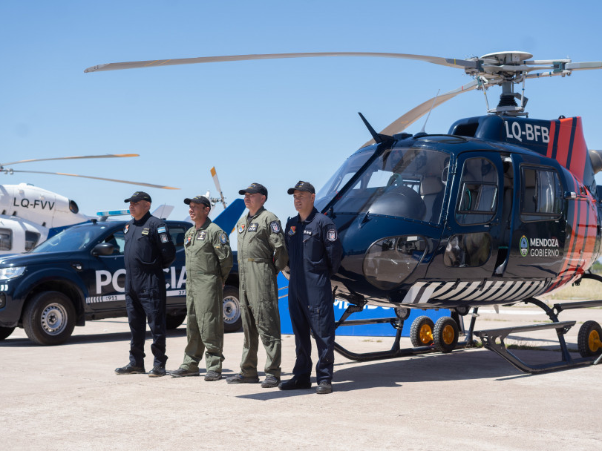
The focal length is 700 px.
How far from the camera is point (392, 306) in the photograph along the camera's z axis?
6847 mm

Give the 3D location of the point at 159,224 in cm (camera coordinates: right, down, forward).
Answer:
(-147, -1, 726)

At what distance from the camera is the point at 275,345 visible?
638 centimetres

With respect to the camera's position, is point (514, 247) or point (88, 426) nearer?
point (88, 426)

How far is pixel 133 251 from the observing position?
715cm

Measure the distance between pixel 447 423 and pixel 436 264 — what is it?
2.17 m

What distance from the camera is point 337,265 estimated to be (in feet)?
20.0

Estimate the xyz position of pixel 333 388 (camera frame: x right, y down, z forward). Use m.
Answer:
(0.29, 1.47, 6.27)

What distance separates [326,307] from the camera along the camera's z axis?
19.9 ft

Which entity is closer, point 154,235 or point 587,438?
point 587,438

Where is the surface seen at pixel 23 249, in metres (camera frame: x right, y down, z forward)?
(-6.81, 0.59, 17.16)

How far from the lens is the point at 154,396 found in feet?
19.2

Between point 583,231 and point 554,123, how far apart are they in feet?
4.76

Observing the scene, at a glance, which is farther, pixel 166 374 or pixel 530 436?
pixel 166 374

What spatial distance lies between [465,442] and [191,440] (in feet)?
5.41

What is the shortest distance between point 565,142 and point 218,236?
4690mm

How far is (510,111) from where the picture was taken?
8.69 metres

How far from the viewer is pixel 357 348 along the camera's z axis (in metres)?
9.74

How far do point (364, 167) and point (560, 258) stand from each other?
2.56 meters

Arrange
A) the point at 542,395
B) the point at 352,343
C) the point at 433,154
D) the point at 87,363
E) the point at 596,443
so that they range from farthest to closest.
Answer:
the point at 352,343 > the point at 87,363 > the point at 433,154 > the point at 542,395 > the point at 596,443

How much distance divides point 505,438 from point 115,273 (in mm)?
7867

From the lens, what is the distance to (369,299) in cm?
668

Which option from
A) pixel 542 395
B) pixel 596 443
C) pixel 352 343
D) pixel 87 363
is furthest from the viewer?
pixel 352 343
